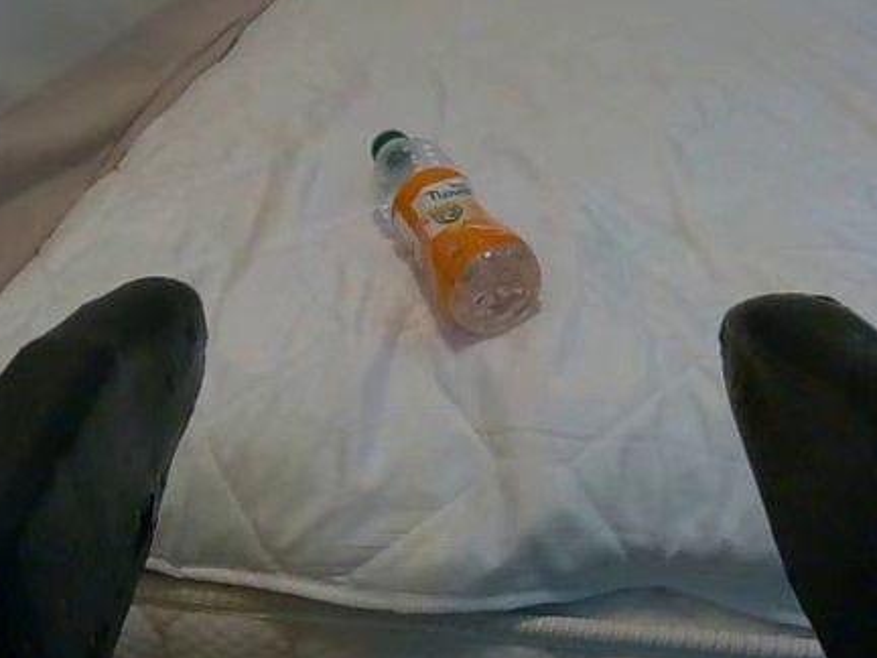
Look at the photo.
Measured from the camera, the bottle @ (x=478, y=267) is 441 mm away.
For the bottle @ (x=478, y=267), the width is 51 mm.
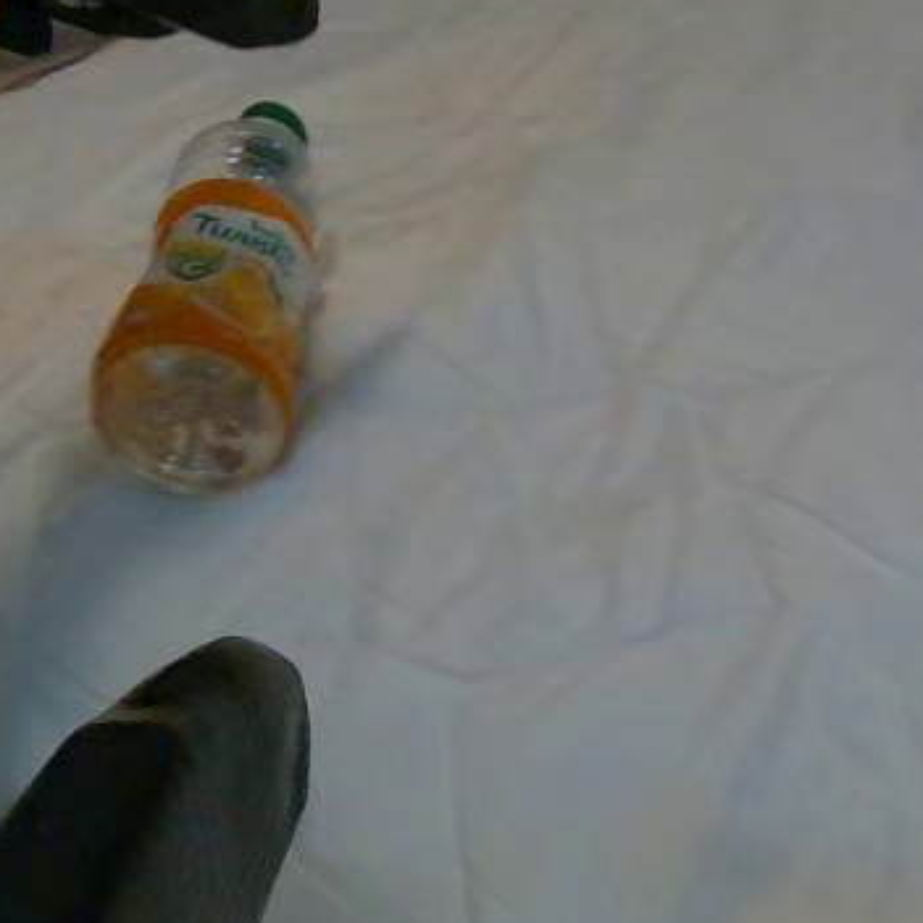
Measured from the camera, the bottle @ (x=201, y=351) is 321 mm away.
